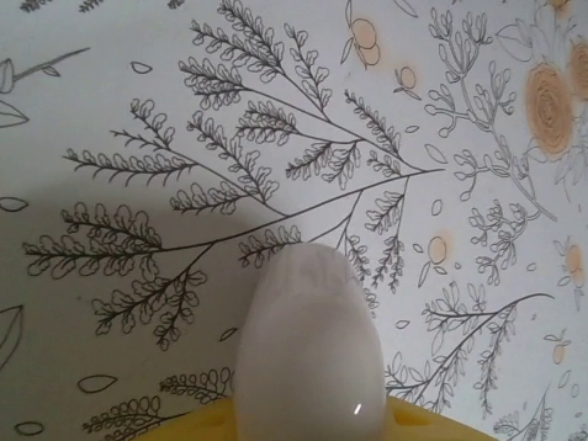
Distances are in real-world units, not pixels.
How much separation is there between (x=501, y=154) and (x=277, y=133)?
0.100 m

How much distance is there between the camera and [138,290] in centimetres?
9.8

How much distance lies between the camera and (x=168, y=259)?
0.102 metres

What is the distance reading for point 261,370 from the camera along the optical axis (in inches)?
2.45

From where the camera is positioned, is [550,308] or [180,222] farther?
[550,308]

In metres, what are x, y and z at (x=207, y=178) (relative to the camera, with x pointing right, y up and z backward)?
(-0.019, 0.009, -0.109)

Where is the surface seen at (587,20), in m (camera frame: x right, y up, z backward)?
(0.139, 0.095, -0.229)

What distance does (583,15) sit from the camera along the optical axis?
0.745ft

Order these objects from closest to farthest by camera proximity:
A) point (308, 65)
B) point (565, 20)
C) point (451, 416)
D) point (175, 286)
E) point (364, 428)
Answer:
point (364, 428) < point (175, 286) < point (308, 65) < point (451, 416) < point (565, 20)

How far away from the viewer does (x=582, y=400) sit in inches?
8.11

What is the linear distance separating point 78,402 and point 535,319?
0.168 m

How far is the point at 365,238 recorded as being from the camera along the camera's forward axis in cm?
13.6

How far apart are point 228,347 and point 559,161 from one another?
170mm

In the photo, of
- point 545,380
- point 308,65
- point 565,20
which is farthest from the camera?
point 565,20

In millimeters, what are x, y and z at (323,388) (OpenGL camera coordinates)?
(4, -21, -59)

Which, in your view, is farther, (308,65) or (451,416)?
(451,416)

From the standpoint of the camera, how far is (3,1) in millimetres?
88

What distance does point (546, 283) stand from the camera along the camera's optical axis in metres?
0.193

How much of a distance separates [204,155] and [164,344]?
0.138ft

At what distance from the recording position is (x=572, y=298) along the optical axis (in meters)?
0.205

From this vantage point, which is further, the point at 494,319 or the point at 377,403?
the point at 494,319

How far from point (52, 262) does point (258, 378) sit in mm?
50
